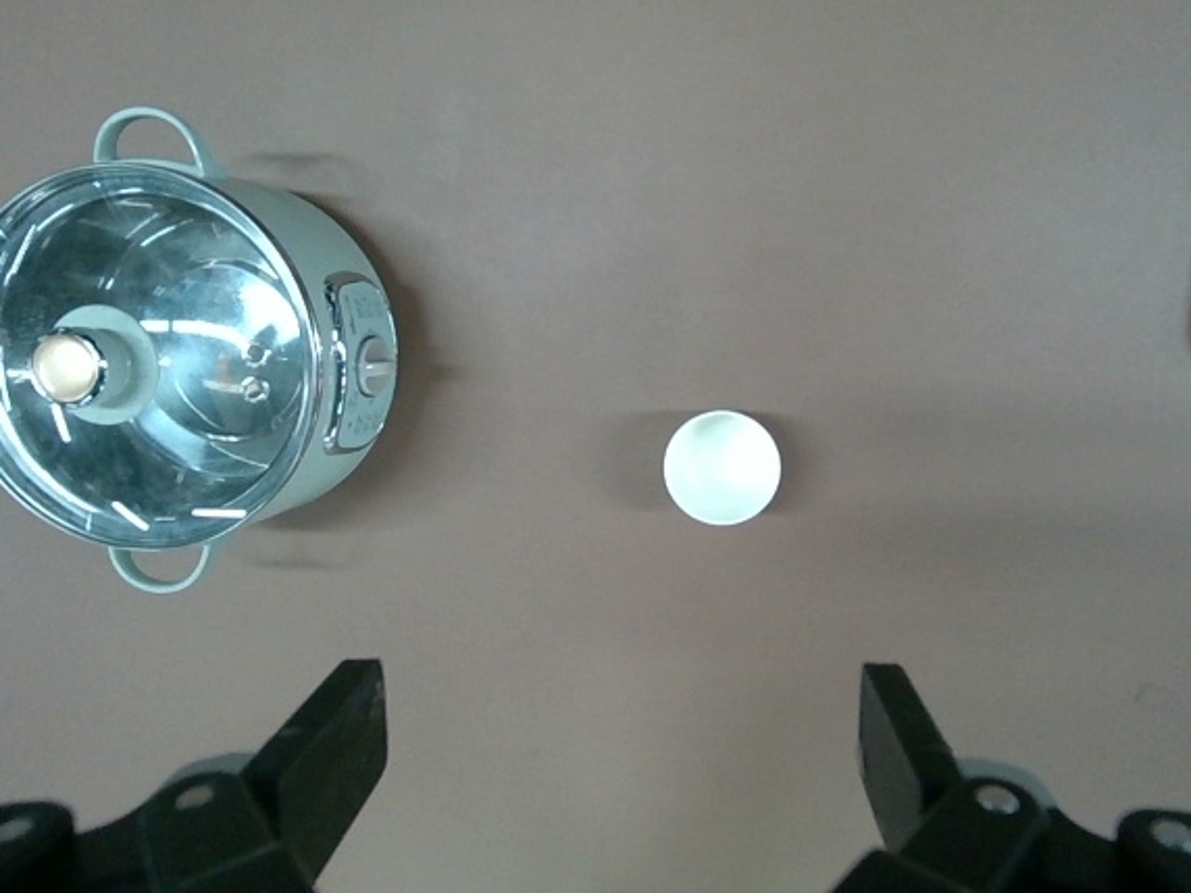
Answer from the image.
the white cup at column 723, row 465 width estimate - 0.076 meters
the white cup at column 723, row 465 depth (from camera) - 0.538 meters
